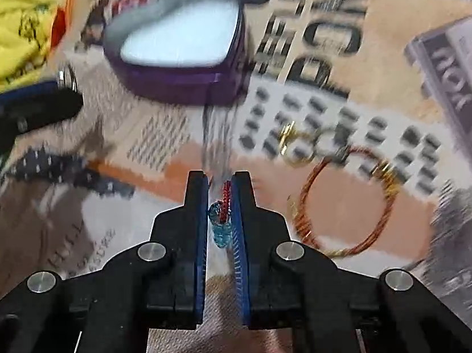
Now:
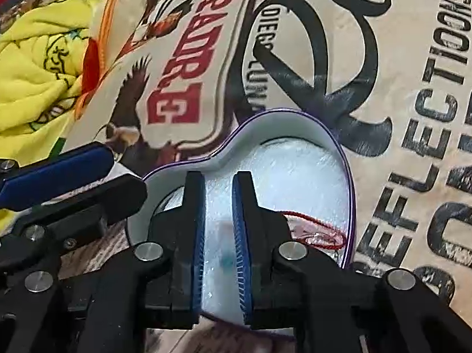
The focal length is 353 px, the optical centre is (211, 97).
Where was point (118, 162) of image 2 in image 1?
[90, 47]
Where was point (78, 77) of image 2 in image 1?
[47, 40]
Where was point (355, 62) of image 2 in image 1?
out of view
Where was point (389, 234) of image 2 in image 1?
[275, 42]
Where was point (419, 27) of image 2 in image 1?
out of view
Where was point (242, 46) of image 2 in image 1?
out of view
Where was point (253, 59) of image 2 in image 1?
out of view
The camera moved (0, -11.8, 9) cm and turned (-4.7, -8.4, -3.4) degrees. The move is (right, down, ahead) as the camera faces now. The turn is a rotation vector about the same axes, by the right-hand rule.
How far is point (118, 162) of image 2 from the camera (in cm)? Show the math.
Match in image 1: (90, 47)
Lens distortion: too large to triangulate
Depth ≈ 22.3 cm
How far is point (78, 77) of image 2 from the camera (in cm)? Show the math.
Match in image 1: (47, 40)
Lens distortion: too large to triangulate
Depth ≈ 44.7 cm
